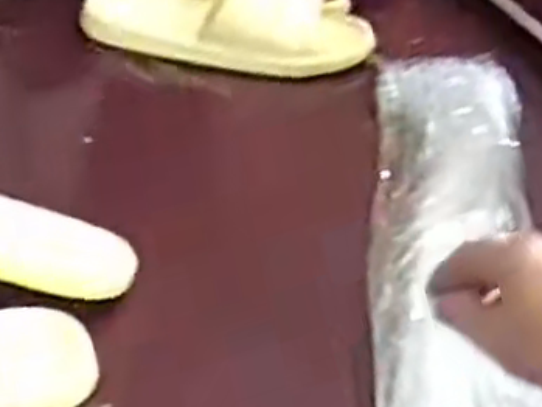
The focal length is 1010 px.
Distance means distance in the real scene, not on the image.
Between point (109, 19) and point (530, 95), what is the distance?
440mm

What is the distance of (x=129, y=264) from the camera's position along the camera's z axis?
677 mm

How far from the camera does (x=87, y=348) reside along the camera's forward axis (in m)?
0.627

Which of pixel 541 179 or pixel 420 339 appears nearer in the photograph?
pixel 420 339

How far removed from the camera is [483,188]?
740 mm

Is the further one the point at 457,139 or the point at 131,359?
the point at 457,139

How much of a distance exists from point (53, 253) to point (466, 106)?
351 mm

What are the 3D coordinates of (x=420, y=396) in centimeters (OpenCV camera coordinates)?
(8.8, 11.4, 58.8)

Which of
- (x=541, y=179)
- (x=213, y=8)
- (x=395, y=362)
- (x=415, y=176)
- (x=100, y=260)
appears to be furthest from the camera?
(x=541, y=179)

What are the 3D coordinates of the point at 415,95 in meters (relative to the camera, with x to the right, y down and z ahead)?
(0.125, -0.093, 0.872)

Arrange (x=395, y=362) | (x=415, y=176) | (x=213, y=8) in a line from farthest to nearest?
(x=213, y=8) → (x=415, y=176) → (x=395, y=362)

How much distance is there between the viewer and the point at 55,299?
653 mm

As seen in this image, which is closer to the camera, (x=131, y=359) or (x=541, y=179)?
(x=131, y=359)

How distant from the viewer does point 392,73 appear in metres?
0.894

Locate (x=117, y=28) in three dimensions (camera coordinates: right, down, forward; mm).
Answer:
(-144, -164, 975)

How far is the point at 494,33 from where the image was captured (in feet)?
3.646

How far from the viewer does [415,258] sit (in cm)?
68.0

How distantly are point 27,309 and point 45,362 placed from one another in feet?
0.116

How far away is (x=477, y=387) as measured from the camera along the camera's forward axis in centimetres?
58.8

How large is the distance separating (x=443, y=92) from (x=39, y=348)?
1.359 feet

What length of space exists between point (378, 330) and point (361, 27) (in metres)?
0.420

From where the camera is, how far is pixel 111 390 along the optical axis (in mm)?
618

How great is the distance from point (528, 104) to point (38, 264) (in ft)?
2.019
